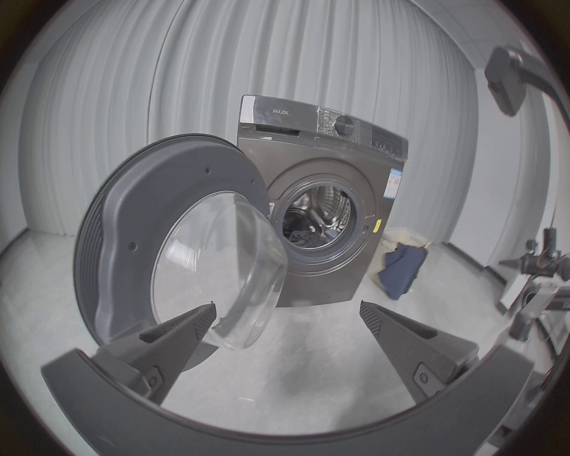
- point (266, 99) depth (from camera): 338 millimetres
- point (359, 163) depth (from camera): 444 millimetres
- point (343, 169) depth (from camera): 459 millimetres
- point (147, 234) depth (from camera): 124 millimetres
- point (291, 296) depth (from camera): 669 millimetres
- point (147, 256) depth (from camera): 128 millimetres
